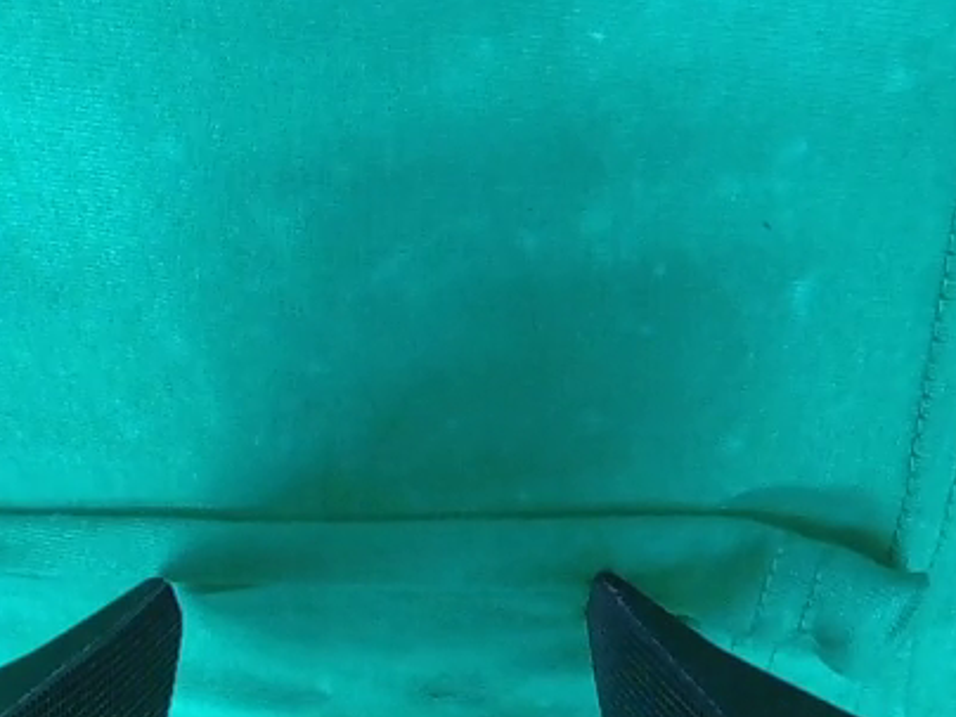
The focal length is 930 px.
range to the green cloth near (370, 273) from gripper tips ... 5.2 cm
